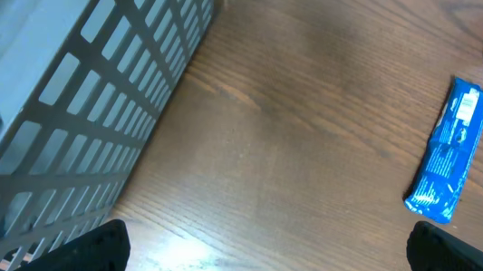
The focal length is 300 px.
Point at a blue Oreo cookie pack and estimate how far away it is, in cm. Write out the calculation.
Pixel: (452, 142)
Opposite edges: (425, 216), (477, 85)
Size in pixels = √((477 - 425)² + (216 - 85)²) = 141 px
Physical size ≈ 18.5 cm
Distance = focal length × physical size / size in pixels = 300 × 18.5 / 141 = 39.4 cm
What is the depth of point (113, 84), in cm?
18.8
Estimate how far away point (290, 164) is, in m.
0.377
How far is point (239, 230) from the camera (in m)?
0.359
